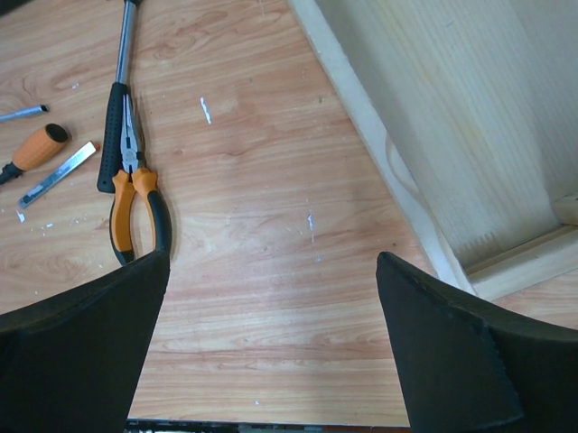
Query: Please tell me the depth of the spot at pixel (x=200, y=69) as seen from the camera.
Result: The depth is 32.6 centimetres.
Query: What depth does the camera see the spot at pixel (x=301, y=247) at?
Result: 30.6 centimetres, roughly.
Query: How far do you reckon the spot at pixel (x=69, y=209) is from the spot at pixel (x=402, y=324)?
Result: ~37.2 centimetres
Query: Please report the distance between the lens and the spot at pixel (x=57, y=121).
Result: About 37.2 centimetres.
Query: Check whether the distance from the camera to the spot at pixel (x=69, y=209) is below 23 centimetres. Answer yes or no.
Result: No.
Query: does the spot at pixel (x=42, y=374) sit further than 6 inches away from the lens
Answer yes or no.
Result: No.
